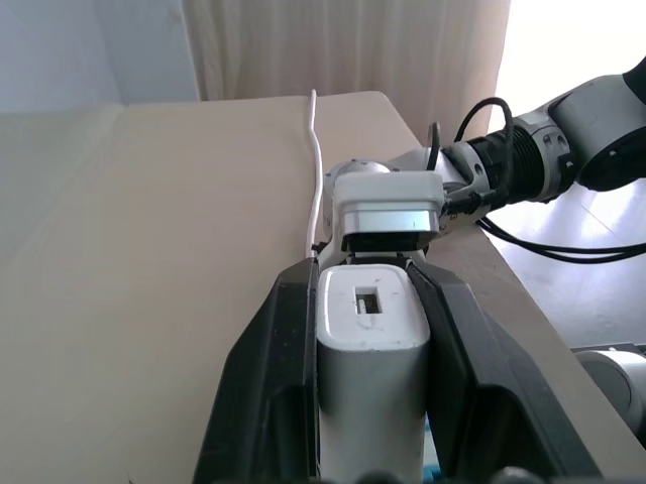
1. When you look at this photo, can you tell me which of the two, pixel (x=335, y=385) or pixel (x=42, y=243), is positioned farther away from the camera that took it?
pixel (x=42, y=243)
2. how much behind pixel (x=442, y=281) is pixel (x=580, y=396)
Round it. Don't use digits.
fourteen centimetres
3. Determine whether the white charger @ (x=369, y=333) is located at a distance greater than 11 centimetres from the camera. (yes/no)
no
4. Estimate the camera's range to pixel (x=539, y=197). Round it. Don't use digits.
twenty-nine centimetres
5. Depth check: is pixel (x=29, y=259) in front of pixel (x=324, y=306) from the camera's point of view? (yes/no)
no
6. Work out how far pixel (x=29, y=259) is from the white charger @ (x=369, y=333). Round it. Don't use digits.
thirty-seven centimetres
7. How far is pixel (x=42, y=243) located from pixel (x=539, y=197)? Round it. Don't use digits.
forty-two centimetres
